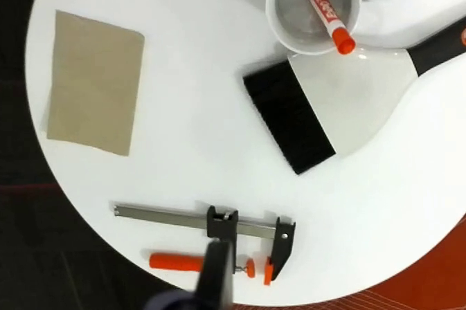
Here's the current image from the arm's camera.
would the paper at (x=94, y=84) be more than 20 centimetres across

Nope.

Along the viewing direction, how far away is the paper at (x=94, y=84)? Tell me briefly.

Roughly 62.3 centimetres.

The paper at (x=94, y=84) — real length? Tell me briefly.

15.6 centimetres, roughly.

what's the real distance the paper at (x=94, y=84) to the clamp at (x=221, y=223)
Tell me briefly.

Best guess: 24.1 centimetres.

How far is the clamp at (x=221, y=223) from me, looking through this camera? Tell me briefly.

Roughly 69.6 centimetres.

What depth does the camera see the brush at (x=356, y=99) at? Tell me briefly.

Depth: 60.5 centimetres.

